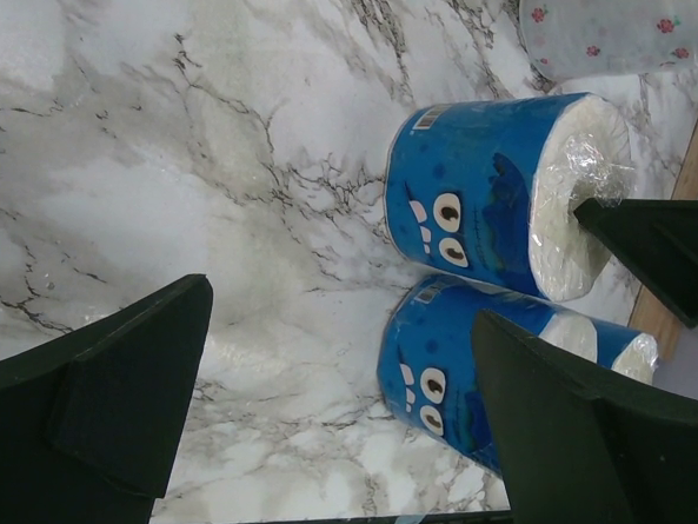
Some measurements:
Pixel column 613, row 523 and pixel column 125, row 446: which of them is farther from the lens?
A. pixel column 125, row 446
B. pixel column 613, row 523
A
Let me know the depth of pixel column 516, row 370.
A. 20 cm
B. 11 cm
B
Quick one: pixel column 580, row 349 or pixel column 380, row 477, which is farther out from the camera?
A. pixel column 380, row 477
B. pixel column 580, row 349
A
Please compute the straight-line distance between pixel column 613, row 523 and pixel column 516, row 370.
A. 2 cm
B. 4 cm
B
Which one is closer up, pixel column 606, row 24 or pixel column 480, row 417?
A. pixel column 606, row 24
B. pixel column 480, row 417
B
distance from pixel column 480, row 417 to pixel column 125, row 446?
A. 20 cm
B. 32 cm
A
